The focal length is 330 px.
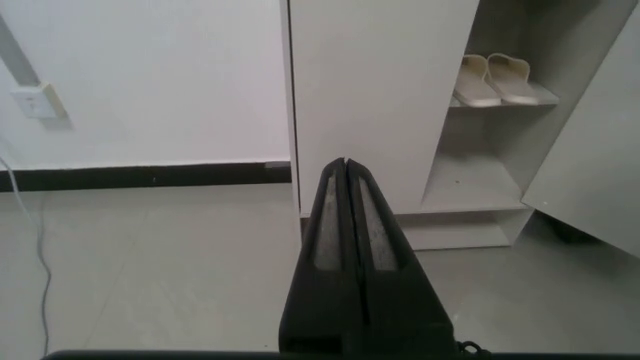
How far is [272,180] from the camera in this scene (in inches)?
35.24

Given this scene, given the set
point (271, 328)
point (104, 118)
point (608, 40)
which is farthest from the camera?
point (104, 118)

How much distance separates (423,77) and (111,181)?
0.821m

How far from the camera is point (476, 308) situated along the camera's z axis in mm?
660

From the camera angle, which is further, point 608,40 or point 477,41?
point 477,41

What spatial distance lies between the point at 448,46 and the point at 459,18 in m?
0.035

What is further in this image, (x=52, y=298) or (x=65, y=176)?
(x=65, y=176)

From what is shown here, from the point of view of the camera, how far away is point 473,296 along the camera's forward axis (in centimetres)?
67.9

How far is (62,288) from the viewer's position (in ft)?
2.281

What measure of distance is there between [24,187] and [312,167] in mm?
842

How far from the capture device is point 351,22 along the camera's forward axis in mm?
406

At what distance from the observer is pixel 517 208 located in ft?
2.207

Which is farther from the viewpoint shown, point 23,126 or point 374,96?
point 23,126

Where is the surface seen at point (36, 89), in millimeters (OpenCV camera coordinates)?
(-598, -200, 696)

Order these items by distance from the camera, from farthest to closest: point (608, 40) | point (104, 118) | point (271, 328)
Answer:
point (104, 118) > point (271, 328) > point (608, 40)

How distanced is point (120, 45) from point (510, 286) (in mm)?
954

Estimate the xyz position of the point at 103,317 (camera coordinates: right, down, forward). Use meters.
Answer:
(-0.426, 0.266, 0.648)

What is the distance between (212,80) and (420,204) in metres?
0.515

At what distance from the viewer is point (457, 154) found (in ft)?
2.587

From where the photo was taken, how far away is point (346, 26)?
40.9 cm

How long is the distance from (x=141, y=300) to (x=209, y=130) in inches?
15.92

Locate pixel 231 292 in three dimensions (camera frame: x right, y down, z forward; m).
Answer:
(-0.180, 0.226, 0.681)

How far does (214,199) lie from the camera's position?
0.861 meters
